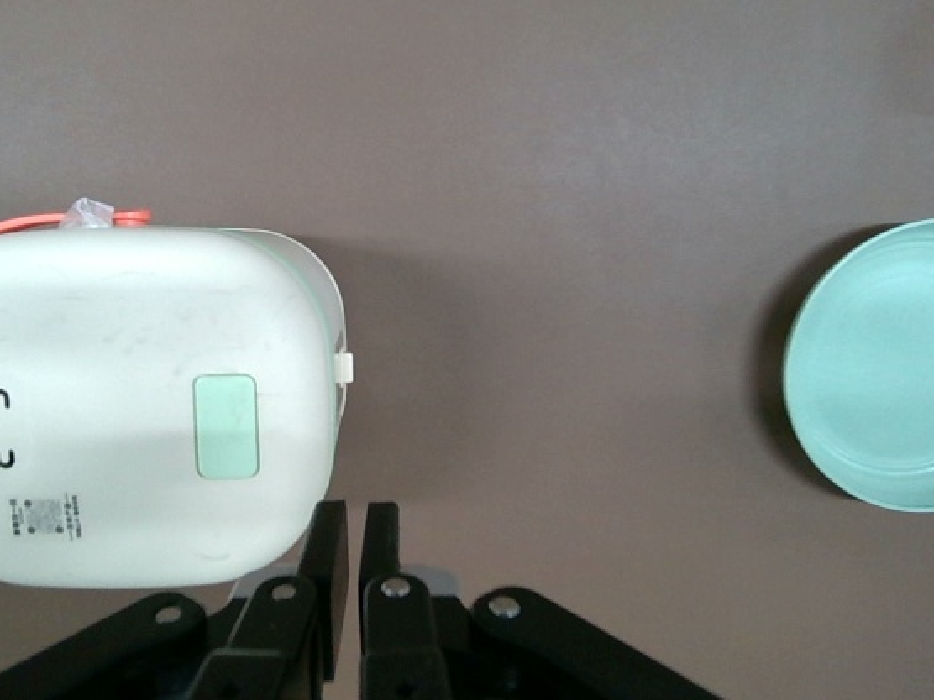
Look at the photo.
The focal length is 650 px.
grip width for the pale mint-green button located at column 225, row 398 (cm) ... 2.5
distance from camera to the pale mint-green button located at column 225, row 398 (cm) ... 26.6
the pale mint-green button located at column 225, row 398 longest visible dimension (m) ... 0.044
